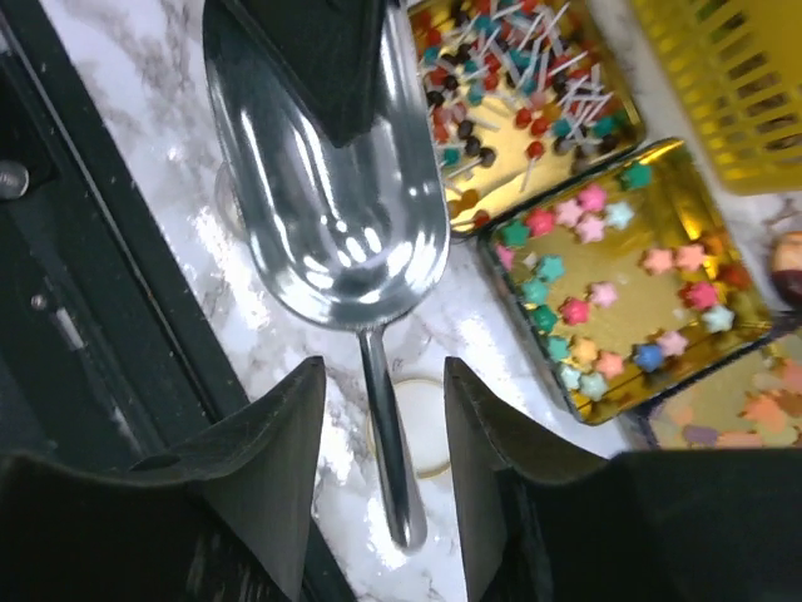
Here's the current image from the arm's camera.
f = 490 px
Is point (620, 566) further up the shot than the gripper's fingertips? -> No.
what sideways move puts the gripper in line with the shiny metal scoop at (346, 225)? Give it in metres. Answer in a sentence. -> Laterally, the shiny metal scoop lies away from the gripper tips by 0.011 m left.
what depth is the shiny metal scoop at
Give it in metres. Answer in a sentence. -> The estimated depth of the shiny metal scoop from the camera is 0.146 m.
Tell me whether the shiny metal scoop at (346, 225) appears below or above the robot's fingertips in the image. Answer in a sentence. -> In the image, the shiny metal scoop at (346, 225) is above the robot's fingertips.
